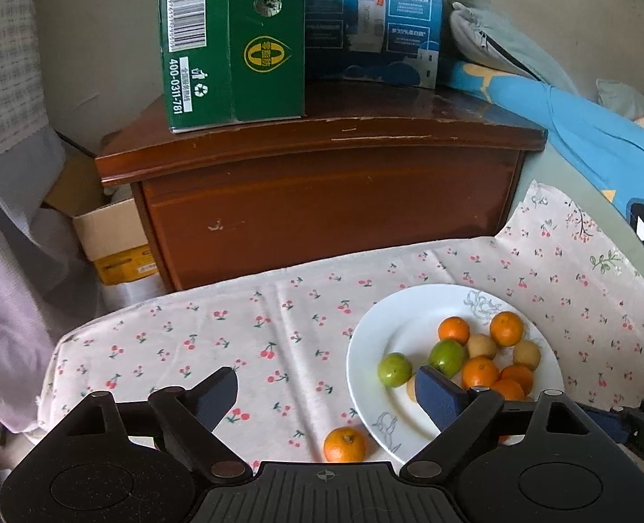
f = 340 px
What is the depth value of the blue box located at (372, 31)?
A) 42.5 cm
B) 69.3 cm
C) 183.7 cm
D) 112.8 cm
A)
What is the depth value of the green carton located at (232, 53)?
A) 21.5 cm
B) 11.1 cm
A)
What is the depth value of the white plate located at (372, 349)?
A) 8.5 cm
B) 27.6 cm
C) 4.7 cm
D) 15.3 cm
B)
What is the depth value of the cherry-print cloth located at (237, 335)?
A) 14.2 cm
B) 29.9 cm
B)
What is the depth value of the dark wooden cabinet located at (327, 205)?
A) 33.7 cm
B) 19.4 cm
A)
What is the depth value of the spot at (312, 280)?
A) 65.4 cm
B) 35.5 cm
B)
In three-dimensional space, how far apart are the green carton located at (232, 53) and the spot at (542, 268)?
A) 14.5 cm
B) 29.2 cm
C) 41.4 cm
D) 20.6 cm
C)
